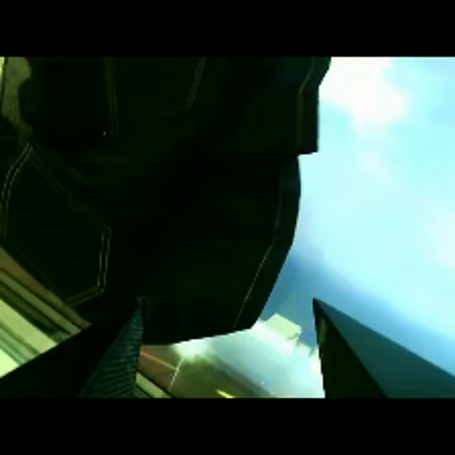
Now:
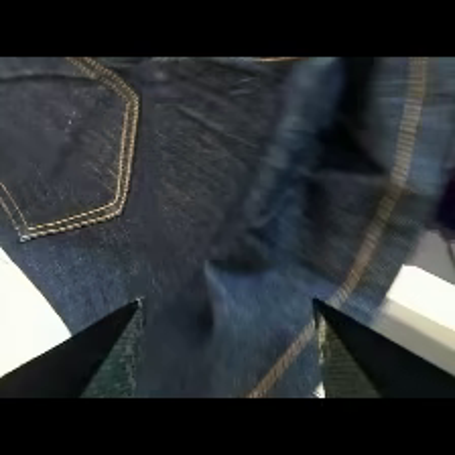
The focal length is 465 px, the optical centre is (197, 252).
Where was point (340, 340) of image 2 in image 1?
on the gripper
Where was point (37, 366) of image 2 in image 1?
on the gripper
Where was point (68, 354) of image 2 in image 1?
on the gripper
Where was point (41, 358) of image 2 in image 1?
on the gripper
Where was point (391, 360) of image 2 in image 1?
on the gripper
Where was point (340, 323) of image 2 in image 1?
on the gripper
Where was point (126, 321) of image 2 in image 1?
on the gripper
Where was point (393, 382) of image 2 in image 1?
on the gripper
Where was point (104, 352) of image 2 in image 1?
on the gripper
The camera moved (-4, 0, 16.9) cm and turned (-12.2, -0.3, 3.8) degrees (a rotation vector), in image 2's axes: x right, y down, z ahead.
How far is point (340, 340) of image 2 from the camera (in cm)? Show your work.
In image 1: it moves with the camera, so can't triangulate
Estimated depth ≈ 14.4 cm
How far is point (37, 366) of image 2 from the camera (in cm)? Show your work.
In image 1: it moves with the camera, so can't triangulate
Estimated depth ≈ 11.6 cm
